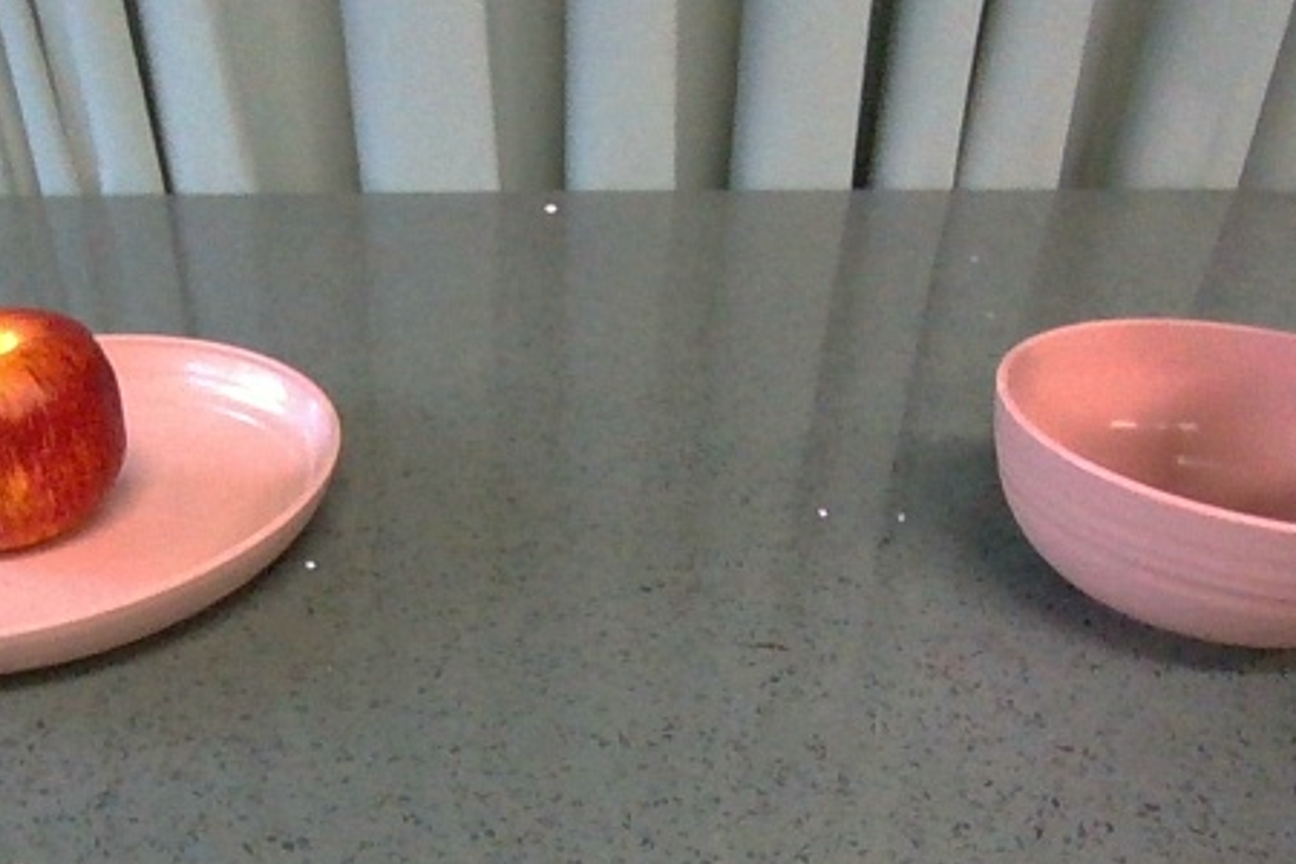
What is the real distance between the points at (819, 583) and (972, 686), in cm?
5.8
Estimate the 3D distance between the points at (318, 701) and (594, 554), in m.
0.107
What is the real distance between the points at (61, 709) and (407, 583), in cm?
10.5
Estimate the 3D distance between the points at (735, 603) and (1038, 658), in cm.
8.4
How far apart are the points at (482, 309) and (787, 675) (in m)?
0.312
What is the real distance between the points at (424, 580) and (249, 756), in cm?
8.7
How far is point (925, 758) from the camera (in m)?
0.279
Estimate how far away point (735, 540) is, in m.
0.363
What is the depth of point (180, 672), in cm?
30.8
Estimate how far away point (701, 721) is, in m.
0.291
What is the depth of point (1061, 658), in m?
0.312
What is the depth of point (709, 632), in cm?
32.2
